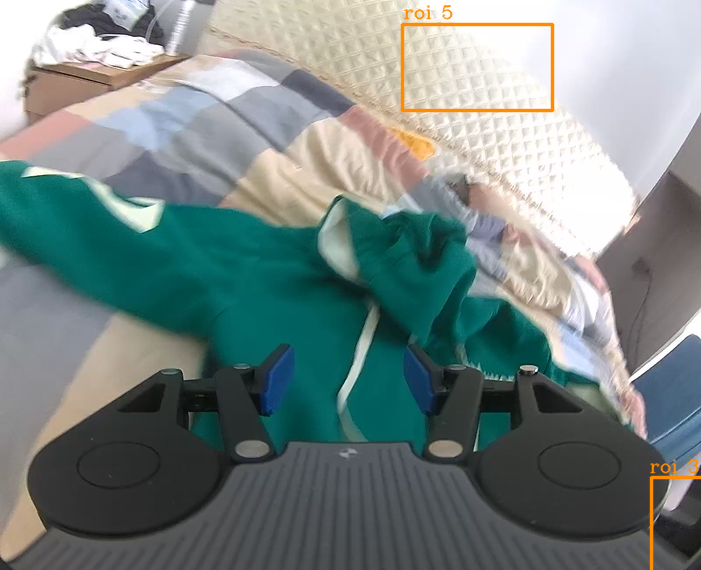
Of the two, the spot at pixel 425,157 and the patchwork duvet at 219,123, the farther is the spot at pixel 425,157.
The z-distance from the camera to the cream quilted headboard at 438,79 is 82.9 cm.
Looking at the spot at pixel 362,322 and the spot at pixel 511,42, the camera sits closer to the spot at pixel 362,322.
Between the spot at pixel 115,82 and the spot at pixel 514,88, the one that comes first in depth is the spot at pixel 115,82.
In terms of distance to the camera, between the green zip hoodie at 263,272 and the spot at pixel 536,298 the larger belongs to the spot at pixel 536,298.
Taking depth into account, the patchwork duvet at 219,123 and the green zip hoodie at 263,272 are 34.7 cm apart.
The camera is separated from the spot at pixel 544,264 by 76.4 cm.
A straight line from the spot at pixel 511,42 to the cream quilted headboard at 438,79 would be 36.1 cm long.
